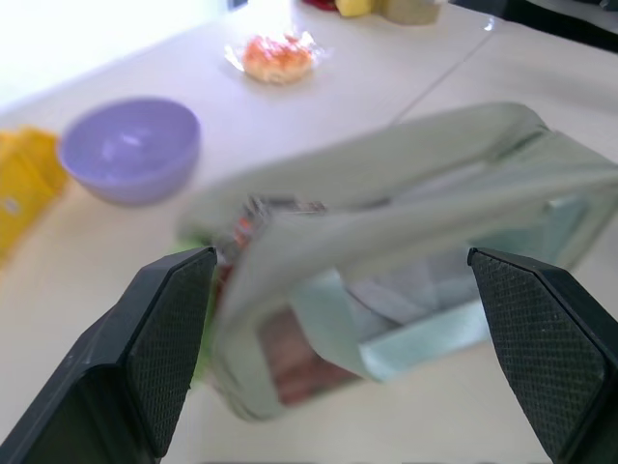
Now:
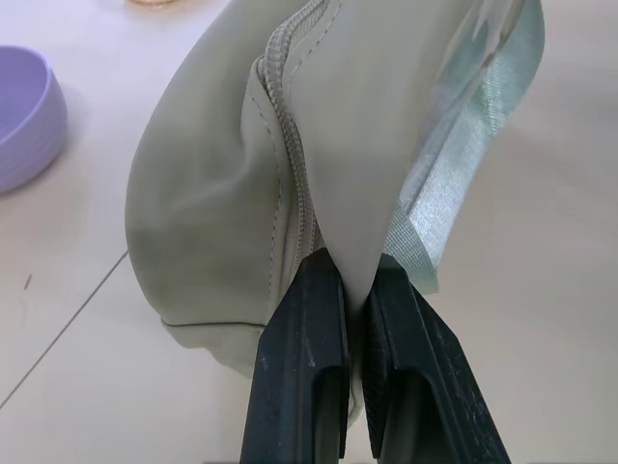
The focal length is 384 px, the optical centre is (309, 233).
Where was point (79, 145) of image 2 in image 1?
[195, 180]
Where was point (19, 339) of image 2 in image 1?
hidden
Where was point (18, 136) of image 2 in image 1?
[167, 170]
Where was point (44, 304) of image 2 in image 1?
hidden
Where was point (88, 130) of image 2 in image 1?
[202, 170]
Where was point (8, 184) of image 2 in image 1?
[141, 199]
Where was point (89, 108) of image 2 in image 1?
[205, 153]
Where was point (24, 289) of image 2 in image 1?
hidden
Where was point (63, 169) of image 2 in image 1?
[180, 196]
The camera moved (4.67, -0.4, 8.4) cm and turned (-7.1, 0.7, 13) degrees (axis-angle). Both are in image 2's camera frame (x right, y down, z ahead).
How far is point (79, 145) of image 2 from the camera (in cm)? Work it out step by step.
In image 1: (195, 180)
Lens distortion: small
Corrected for the turn = (195, 180) rotated by (7.1, -0.7, -13) degrees = (173, 159)
Disparity in x = 173 - 79 = 94 px
Pixels from centre = 173 - 309 = -136 px
Depth = (focal length × move right - pixels from centre × move ahead) / disparity = (384 × 4.67 - (-136) × 8.4) / 94 = (1793.28 - (-1142.4)) / 94 = 2935.68 / 94 = 31.2 cm
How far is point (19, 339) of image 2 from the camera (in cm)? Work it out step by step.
In image 1: hidden, so can't triangulate
Depth ≈ 23.1 cm
